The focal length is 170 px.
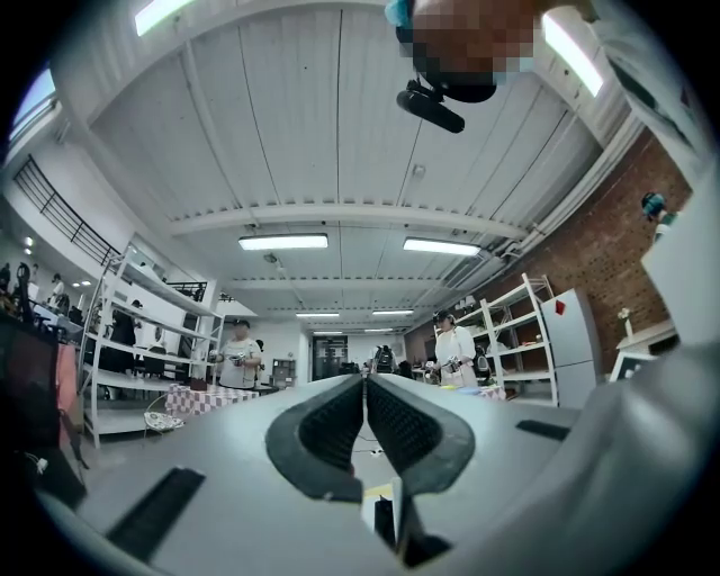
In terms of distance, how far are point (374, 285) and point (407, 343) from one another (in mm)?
3380

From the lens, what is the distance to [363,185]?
5.766 ft

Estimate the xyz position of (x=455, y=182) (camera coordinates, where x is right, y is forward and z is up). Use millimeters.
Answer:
(1123, 1721, 1323)

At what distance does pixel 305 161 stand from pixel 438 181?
4.956 feet

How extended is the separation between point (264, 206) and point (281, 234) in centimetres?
44.3

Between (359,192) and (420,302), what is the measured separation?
12.959ft

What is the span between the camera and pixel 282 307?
197.73 inches

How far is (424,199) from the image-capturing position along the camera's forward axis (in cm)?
197.1

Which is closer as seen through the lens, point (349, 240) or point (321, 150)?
point (321, 150)

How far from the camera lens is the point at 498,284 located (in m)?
3.372

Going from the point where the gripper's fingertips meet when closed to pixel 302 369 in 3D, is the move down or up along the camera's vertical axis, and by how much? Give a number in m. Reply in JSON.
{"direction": "down", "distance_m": 2.548}

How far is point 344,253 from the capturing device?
296.3 centimetres

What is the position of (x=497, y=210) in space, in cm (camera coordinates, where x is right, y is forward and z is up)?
(205.6, 204.8, 122.2)

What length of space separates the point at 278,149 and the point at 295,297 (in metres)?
3.678

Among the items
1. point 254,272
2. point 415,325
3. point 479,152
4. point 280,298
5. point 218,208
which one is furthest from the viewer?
point 415,325

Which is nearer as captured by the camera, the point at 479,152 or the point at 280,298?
the point at 479,152

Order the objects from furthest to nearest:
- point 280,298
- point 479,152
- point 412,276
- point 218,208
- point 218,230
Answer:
point 280,298 → point 412,276 → point 218,230 → point 218,208 → point 479,152

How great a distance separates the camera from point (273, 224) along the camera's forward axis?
85.80 inches

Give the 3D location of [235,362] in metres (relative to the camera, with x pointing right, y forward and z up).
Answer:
(-1.640, 1.782, -0.931)

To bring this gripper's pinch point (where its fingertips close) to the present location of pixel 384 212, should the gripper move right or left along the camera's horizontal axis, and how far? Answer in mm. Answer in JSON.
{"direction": "right", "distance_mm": 249}

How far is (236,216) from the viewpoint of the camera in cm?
175.6

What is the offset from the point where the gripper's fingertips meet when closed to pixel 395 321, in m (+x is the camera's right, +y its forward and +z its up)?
(1.063, 5.418, -0.966)

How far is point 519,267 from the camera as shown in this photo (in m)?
2.786

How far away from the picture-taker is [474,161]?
143.7cm

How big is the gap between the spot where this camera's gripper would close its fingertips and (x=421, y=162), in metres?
2.094

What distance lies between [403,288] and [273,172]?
3407 millimetres

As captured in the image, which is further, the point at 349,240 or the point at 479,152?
the point at 349,240
